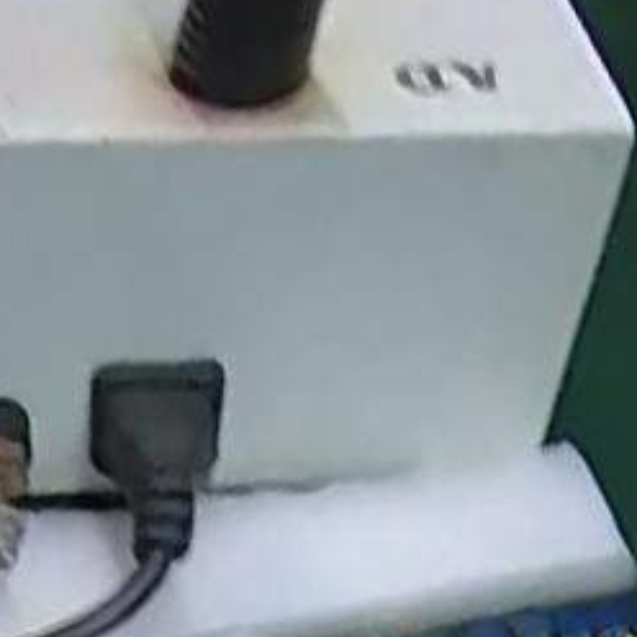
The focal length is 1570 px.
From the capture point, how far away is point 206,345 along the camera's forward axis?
0.331 metres

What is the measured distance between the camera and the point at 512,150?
1.016 feet

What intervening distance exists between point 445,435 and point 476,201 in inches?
2.43

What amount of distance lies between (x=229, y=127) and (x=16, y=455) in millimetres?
85

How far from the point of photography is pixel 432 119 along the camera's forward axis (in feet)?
1.012

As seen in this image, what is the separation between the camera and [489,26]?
323 millimetres

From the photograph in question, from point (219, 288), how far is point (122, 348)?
2.5 centimetres

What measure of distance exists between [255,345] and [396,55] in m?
0.067

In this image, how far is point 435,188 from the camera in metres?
0.312

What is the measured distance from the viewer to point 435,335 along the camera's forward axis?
0.338 m

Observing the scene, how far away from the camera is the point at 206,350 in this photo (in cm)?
33.2

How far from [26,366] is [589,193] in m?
0.120

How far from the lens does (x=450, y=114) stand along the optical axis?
0.310 m

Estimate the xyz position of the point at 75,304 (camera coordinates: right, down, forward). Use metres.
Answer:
(-0.049, -0.003, 0.316)

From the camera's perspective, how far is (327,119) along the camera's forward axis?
0.994ft

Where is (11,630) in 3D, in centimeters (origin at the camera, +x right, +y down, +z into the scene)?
(-6.1, 6.3, 30.9)

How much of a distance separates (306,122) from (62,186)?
4.8 centimetres

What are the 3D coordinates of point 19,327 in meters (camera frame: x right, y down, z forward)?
(-0.061, 0.002, 0.318)

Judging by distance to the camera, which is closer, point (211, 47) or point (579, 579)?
point (211, 47)

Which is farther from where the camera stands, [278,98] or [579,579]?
[579,579]
